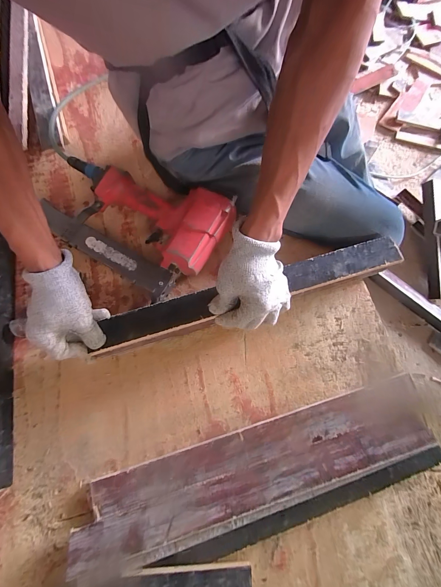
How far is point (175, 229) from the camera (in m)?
0.427
